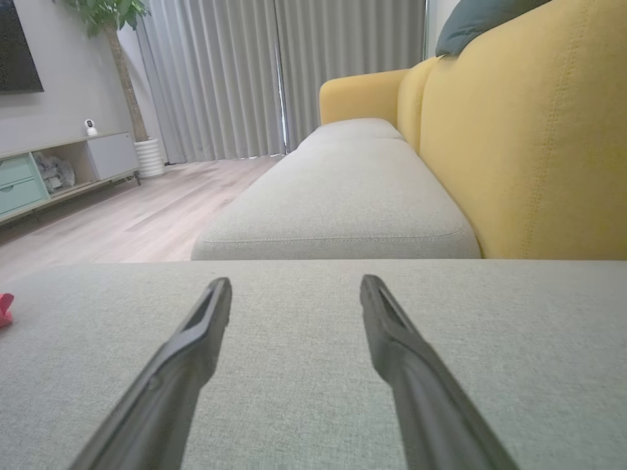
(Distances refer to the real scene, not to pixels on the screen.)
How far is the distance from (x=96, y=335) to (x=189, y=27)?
13.224 ft

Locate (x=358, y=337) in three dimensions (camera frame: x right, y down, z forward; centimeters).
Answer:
(3.7, 8.3, 25.7)

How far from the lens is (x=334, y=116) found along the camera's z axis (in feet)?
8.977

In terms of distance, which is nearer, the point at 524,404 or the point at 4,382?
the point at 524,404

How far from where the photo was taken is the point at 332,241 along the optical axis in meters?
0.584

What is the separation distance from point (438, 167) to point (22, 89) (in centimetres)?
284.0

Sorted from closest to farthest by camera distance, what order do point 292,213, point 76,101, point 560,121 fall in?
point 560,121 → point 292,213 → point 76,101

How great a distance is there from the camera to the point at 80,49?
2.744 meters

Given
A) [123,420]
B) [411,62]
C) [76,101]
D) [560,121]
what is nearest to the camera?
[123,420]

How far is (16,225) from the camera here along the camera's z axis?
2.153 metres

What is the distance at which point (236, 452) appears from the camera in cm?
17.6

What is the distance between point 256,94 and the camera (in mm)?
3622

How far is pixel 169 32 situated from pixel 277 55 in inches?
47.59

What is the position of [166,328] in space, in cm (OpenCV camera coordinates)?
(-14.1, 8.9, 29.2)

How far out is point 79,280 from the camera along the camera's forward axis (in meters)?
0.438

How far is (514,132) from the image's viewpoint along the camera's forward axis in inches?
19.53

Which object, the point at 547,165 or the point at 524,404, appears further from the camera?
the point at 547,165

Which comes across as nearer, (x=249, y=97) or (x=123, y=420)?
(x=123, y=420)

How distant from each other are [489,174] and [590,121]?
17.9 cm

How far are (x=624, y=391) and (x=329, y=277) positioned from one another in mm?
250

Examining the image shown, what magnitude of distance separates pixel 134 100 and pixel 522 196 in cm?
369.4

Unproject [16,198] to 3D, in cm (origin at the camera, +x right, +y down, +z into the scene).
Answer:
(-186.8, -23.5, 187.6)

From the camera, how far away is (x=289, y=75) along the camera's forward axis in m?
3.519
